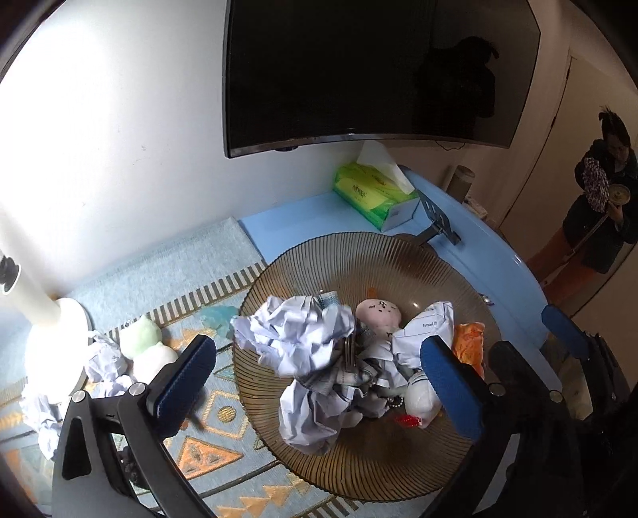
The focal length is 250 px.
Where in the image can you see a plush doll?

(379, 315)

At which pixel can you see the orange snack packet, and how far away, in millimeters?

(469, 343), 185 millimeters

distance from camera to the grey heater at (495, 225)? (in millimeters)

I can't spot any grey heater.

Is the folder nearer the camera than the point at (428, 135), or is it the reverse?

This photo doesn't show any folder.

